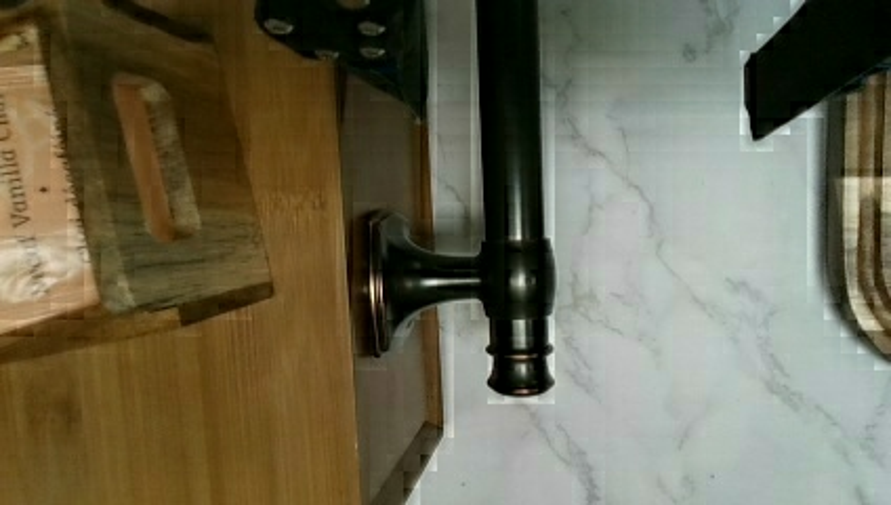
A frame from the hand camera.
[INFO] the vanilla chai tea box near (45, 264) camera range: 16.2 cm.
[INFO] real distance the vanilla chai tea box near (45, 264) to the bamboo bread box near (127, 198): 4.0 cm.
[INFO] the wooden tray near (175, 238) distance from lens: 15.4 cm.
